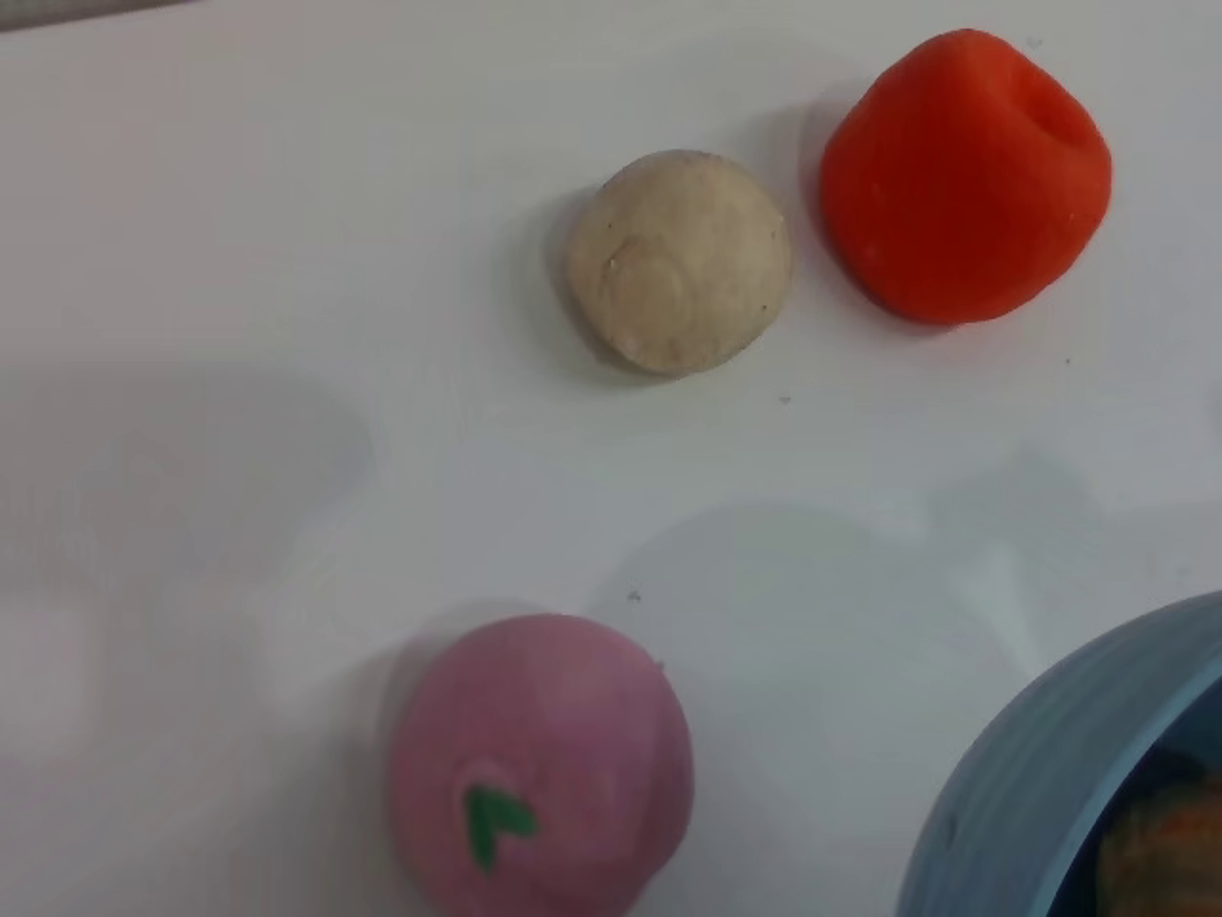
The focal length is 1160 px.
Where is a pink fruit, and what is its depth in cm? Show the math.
Position in the image: (541, 770)
Endpoints: (388, 766), (692, 766)
Size in the image = 692 - 388 = 304 px
True size ≈ 6.1 cm
Depth = focal length * true size / size in the image = 1160 * 6.1 / 304 = 23.3 cm
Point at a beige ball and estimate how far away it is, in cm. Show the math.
Position in the image: (676, 258)
Endpoints: (600, 341), (758, 183)
Size in the image = sqrt((758 - 600)^2 + (341 - 183)^2) = 223 px
True size ≈ 5.7 cm
Depth = focal length * true size / size in the image = 1160 * 5.7 / 223 = 29.7 cm
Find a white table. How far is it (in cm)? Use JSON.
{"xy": [287, 228], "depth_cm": 29.8}
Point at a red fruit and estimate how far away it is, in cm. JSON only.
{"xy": [970, 172], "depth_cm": 31.9}
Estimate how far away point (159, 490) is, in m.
0.261
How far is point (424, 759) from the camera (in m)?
0.231
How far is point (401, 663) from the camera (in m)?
0.264
